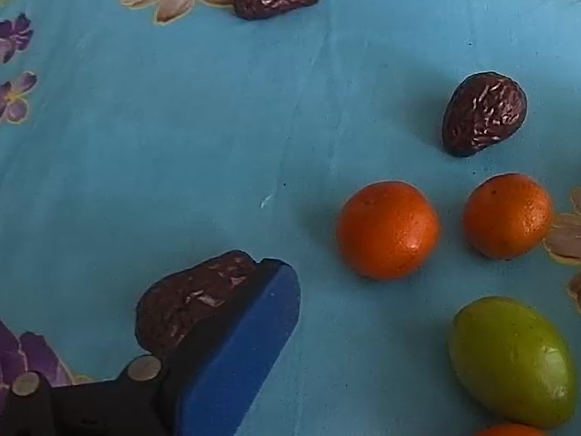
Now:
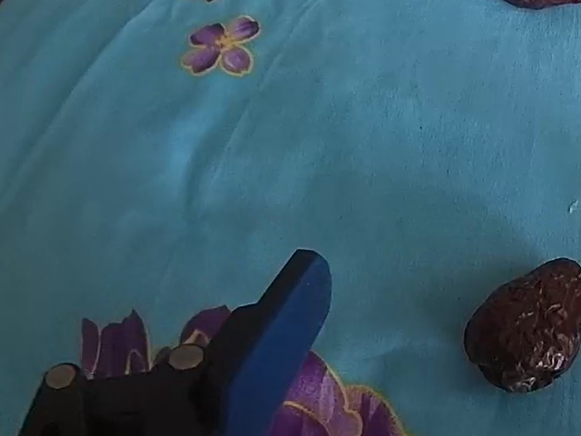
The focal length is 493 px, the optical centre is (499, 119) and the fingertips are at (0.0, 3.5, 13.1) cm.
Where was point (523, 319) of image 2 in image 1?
[167, 306]
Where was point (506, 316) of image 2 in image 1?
[155, 305]
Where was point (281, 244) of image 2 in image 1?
[33, 259]
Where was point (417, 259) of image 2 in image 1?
[126, 260]
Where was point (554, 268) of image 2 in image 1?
[217, 259]
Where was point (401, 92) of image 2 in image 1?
[127, 116]
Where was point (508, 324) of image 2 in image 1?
[155, 311]
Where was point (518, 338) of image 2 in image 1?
[159, 324]
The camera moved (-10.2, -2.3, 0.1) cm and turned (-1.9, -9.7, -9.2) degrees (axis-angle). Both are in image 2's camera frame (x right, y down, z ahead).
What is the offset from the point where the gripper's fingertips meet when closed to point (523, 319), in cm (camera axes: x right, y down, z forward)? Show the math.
Match in image 1: (167, 306)
Lens distortion: too large to triangulate
Depth by eye ~ 14.4 cm
Right of the camera ~ 0.7 cm
Down from the camera ~ 6.2 cm
From the fingertips = (right, down, depth) - fingertips = (0.7, 6.2, 14.4) - (0.0, 3.5, 13.1) = (0.7, 2.7, 1.3) cm
Is that point where the fingertips would close? no
